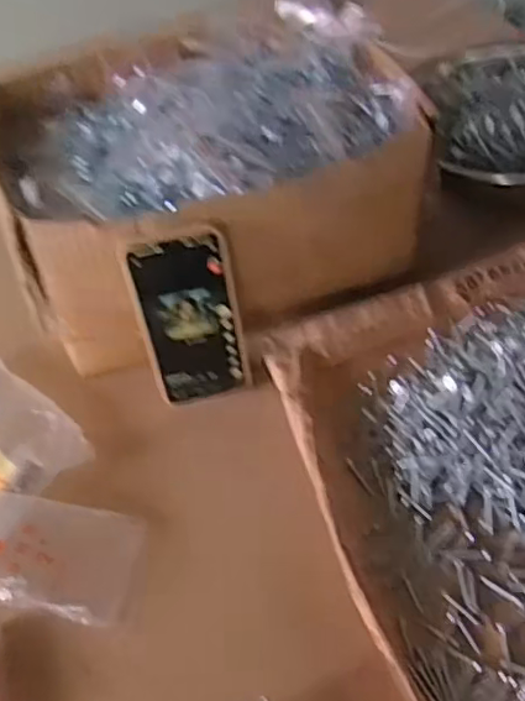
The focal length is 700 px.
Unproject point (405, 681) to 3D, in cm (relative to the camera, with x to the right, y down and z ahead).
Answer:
(8.9, 20.6, 41.2)

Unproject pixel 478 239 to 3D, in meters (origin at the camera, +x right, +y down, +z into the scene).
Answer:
(0.251, -0.128, 0.818)

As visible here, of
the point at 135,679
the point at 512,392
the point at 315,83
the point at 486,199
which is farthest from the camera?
the point at 486,199

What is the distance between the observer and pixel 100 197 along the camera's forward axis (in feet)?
1.830

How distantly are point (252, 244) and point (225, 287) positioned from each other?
0.041m

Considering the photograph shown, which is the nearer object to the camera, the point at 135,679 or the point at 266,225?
the point at 135,679

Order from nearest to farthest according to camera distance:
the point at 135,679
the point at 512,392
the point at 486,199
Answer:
the point at 135,679 < the point at 512,392 < the point at 486,199

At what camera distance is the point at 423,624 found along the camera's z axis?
44.7 cm

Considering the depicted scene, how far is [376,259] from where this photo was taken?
25.19 inches

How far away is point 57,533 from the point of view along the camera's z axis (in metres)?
0.508

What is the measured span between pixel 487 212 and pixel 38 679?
653mm

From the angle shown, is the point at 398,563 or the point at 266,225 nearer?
the point at 398,563

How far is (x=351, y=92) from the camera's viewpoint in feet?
2.144

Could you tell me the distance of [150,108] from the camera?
2.174 feet

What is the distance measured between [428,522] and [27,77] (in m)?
0.551

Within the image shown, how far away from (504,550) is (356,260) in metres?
0.278

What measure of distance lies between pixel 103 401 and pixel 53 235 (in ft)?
0.531

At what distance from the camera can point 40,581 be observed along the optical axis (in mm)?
492

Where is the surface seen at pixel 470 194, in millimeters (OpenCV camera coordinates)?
(235, -174, 801)

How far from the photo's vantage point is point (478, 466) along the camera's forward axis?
507 mm

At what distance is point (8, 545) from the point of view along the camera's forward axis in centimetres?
50.1

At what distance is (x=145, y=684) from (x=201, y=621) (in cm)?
5.7

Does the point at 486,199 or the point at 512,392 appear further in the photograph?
the point at 486,199
